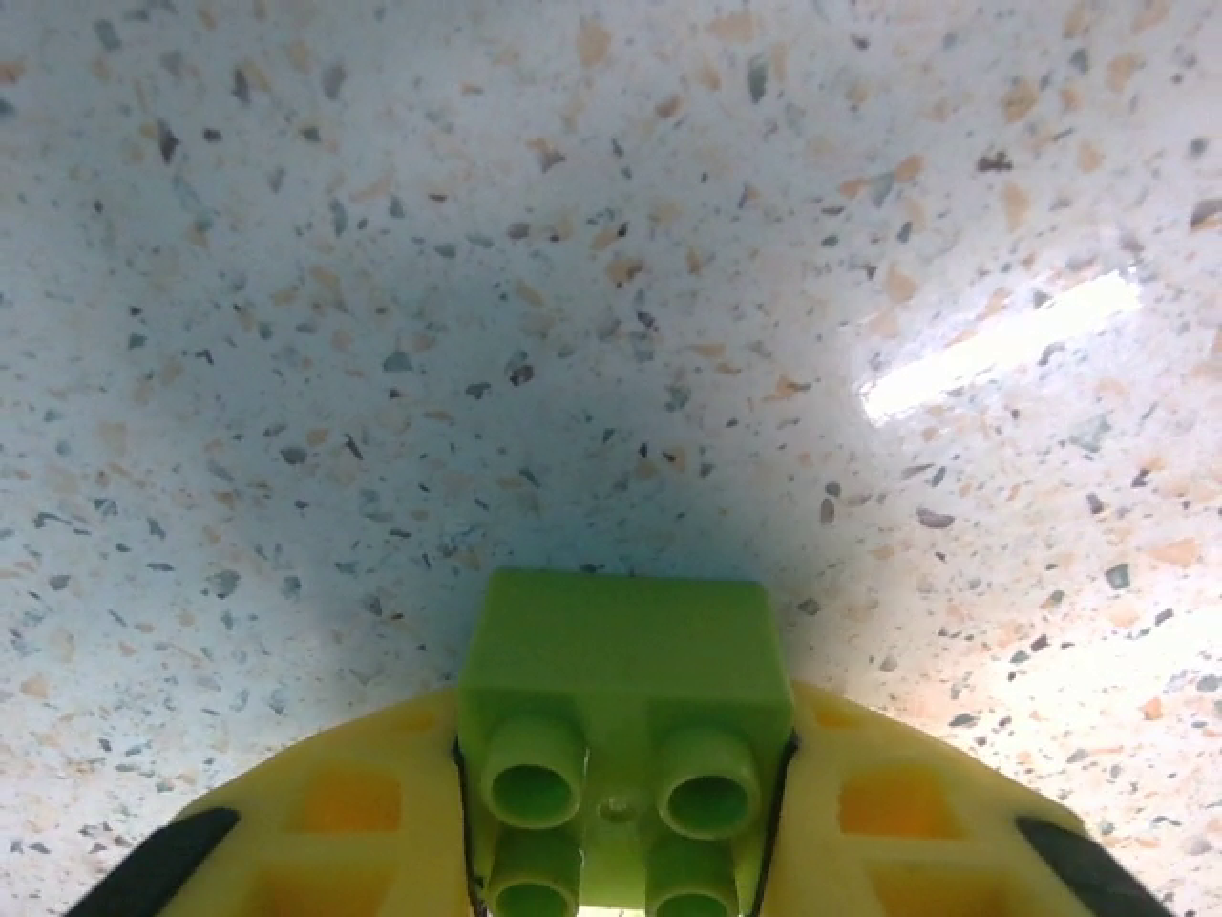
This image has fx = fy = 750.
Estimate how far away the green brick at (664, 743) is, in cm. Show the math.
Physical size ≈ 3.2 cm
Edge pixels: (459, 743), (785, 743)
Size in the image = 785 - 459 = 326 px
Distance = focal length × physical size / size in the image = 750 × 3.2 / 326 = 7.4 cm
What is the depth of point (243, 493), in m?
0.082
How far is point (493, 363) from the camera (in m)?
0.075
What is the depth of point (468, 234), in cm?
6.9
